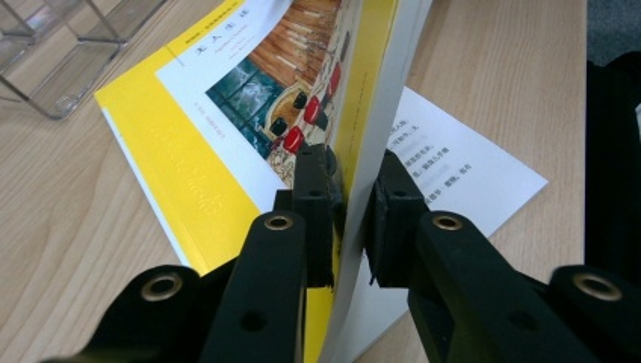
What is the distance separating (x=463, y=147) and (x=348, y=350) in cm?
11.1

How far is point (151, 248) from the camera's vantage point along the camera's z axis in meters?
0.16

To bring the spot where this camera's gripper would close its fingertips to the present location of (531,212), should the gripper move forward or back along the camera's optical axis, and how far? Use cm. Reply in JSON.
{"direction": "forward", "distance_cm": 3.4}

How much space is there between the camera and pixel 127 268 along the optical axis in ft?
0.53

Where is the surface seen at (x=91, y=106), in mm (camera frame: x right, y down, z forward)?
(-162, -53, 230)

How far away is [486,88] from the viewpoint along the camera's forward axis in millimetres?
186

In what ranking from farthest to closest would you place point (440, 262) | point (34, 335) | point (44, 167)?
1. point (44, 167)
2. point (34, 335)
3. point (440, 262)

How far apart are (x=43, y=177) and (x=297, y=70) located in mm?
170

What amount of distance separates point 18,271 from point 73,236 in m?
0.03

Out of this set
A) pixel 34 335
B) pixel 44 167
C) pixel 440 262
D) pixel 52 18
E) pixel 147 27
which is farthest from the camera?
pixel 52 18

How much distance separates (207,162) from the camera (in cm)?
18.6

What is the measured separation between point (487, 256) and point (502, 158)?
11.7cm

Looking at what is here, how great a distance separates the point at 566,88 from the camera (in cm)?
17.8

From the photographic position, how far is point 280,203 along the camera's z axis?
9.5 cm

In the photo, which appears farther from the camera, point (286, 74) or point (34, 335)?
point (286, 74)

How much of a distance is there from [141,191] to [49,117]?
0.10 metres

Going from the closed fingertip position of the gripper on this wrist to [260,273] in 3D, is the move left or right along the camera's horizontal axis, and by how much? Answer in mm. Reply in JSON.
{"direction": "left", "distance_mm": 21}

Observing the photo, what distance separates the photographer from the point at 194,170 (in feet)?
0.61

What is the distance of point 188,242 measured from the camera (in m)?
0.16

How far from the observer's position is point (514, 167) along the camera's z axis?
0.519ft

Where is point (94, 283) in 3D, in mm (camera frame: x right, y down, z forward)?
(-110, 49, 158)

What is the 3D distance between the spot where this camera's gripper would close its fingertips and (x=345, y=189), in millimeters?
20

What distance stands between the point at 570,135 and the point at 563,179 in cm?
2.8

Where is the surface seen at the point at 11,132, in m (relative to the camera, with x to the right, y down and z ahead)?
(-0.216, -0.035, 0.228)

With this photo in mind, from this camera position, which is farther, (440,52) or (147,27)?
(147,27)

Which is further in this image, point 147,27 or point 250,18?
point 147,27

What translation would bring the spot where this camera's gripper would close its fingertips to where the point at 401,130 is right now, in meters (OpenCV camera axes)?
(0.034, -0.030, 0.067)
